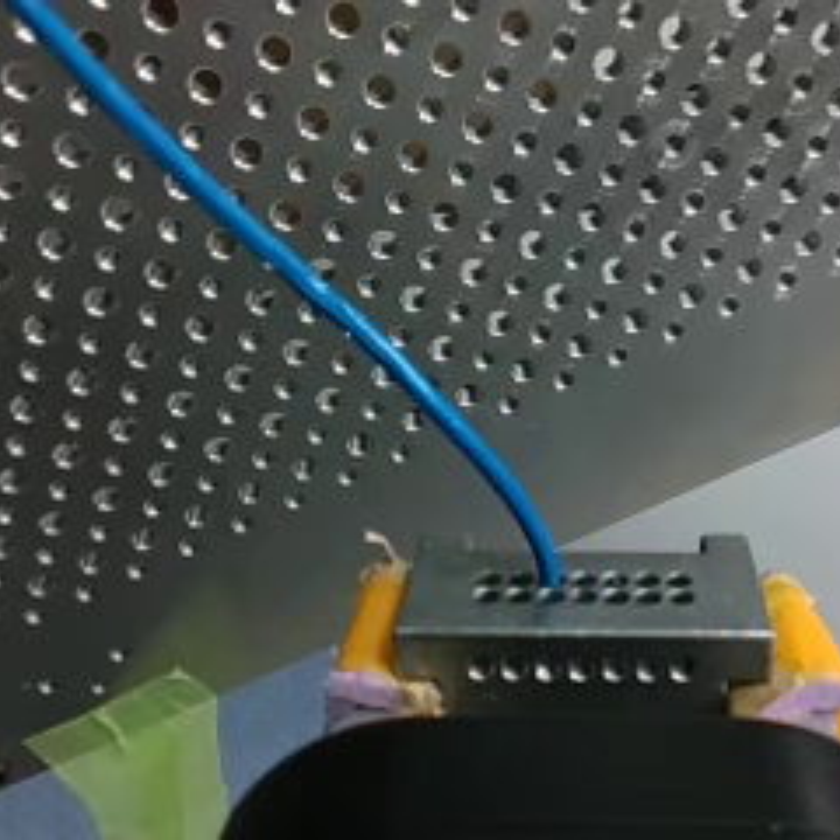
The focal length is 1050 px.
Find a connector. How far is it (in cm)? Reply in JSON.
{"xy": [579, 607], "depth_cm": 11.6}
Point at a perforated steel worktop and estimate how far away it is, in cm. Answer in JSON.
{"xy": [806, 173], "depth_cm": 32.5}
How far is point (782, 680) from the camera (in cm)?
11.4
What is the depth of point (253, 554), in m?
0.370
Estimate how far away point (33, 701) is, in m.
0.391
